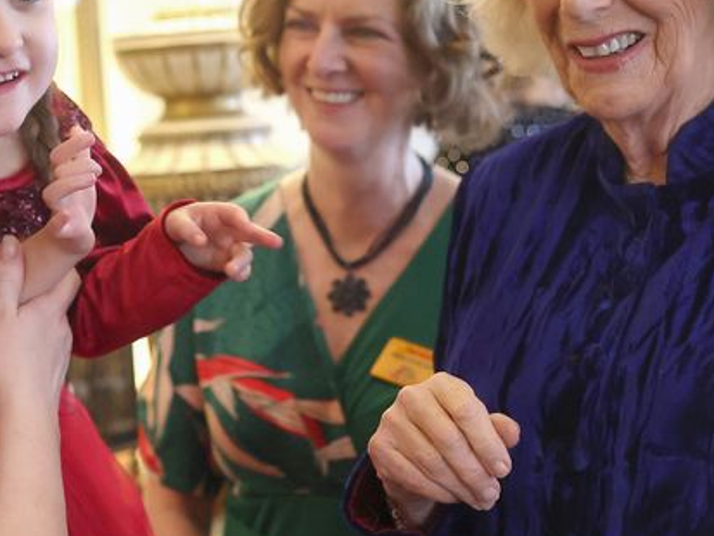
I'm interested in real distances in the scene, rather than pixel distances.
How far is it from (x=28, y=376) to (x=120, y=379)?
1597 mm

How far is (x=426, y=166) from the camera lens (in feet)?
7.07

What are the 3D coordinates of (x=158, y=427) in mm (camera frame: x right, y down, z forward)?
(-279, 225, 2074)

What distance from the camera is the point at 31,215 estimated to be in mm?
1461

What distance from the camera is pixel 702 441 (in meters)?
1.37

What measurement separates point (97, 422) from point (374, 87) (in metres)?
0.98

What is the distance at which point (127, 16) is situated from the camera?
320cm

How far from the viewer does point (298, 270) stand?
2.02 m

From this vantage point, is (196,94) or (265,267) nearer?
(265,267)

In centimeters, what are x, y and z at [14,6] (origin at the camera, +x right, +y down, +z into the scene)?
(-33, -25, 139)

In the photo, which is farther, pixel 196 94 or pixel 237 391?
pixel 196 94

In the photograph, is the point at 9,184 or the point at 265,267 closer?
the point at 9,184

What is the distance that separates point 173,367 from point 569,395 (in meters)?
0.76

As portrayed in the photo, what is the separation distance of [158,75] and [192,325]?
2.04 ft

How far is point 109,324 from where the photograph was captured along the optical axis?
143 cm

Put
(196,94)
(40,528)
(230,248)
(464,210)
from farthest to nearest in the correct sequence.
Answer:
(196,94) → (464,210) → (230,248) → (40,528)

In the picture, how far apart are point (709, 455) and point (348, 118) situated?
0.82 m

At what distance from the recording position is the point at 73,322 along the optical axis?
1461mm

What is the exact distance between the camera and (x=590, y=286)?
1477 mm

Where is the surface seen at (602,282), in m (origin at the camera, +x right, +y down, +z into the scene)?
(0.23, 0.01, 1.47)

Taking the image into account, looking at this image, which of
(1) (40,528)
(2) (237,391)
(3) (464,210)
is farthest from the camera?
(2) (237,391)

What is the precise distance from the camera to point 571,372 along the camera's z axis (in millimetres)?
1446

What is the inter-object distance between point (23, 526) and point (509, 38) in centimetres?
91
